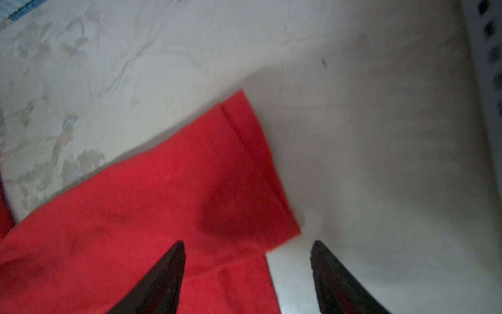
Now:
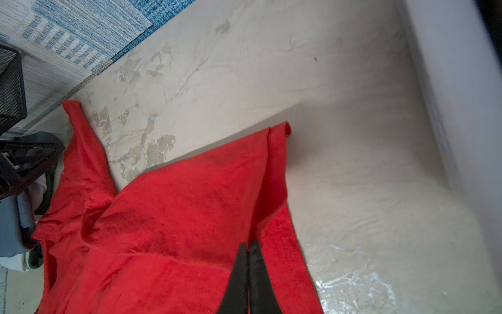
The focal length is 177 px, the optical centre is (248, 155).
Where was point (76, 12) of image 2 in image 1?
out of view
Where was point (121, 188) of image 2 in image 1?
[18, 223]
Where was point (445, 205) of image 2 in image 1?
out of view
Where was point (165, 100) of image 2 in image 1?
[90, 96]
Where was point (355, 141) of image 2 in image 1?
[379, 198]
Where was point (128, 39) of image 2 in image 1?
out of view
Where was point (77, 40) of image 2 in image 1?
out of view
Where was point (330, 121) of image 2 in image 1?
[342, 163]
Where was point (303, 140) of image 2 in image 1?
[300, 186]
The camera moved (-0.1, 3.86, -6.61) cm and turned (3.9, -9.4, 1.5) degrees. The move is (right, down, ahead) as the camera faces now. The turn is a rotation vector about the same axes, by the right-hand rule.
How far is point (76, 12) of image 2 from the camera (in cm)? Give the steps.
Same point in image 1: out of view, so can't triangulate
Depth by eye ≈ 28.2 cm
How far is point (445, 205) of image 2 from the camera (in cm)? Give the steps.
Same point in image 1: out of view, so can't triangulate
Depth by eye ≈ 12.4 cm
